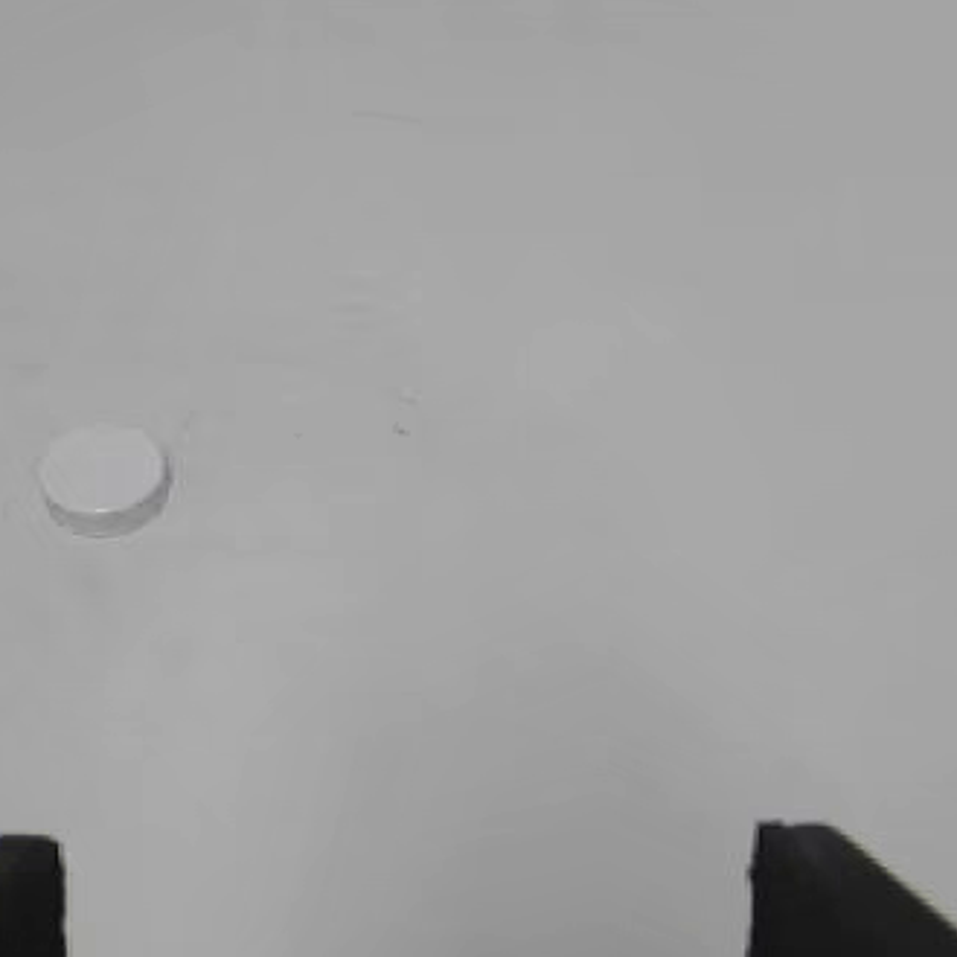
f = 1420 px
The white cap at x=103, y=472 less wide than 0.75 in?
no
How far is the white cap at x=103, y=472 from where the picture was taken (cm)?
44 cm
